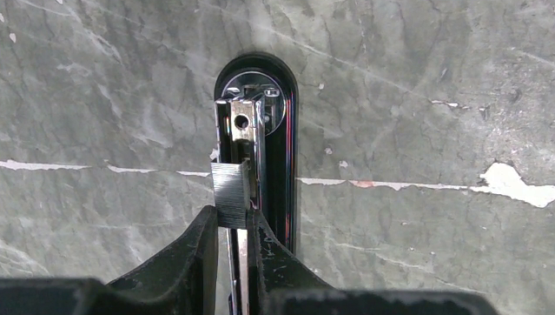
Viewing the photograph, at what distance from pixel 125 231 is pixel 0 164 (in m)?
0.087

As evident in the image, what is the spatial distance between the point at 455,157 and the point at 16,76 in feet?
0.721

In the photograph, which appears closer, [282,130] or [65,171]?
[282,130]

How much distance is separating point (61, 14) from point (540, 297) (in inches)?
10.23

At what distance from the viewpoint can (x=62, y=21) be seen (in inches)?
6.92

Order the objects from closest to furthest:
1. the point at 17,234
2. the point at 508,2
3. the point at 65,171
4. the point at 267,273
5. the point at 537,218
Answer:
the point at 267,273
the point at 508,2
the point at 537,218
the point at 65,171
the point at 17,234

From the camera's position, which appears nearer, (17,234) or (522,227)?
(522,227)

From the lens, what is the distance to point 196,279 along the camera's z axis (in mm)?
79

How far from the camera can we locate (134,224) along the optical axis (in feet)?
0.671

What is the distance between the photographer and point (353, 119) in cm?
16.6

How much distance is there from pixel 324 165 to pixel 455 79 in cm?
6.3

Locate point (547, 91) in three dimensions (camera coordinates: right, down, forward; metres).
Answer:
(0.103, -0.025, 0.150)

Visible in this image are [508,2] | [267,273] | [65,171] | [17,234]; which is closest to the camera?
[267,273]

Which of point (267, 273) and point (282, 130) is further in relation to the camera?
point (282, 130)

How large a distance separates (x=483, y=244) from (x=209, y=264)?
0.436ft

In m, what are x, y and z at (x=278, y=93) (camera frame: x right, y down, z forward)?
(0.000, -0.027, 0.159)

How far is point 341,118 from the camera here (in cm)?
16.7

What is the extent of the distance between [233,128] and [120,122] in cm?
7.6

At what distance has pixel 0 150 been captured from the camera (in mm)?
206

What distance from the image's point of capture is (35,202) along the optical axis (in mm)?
213

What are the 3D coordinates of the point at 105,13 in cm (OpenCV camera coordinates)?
(-8.0, -6.7, 17.1)

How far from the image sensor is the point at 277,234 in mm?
174

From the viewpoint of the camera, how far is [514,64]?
15.0cm
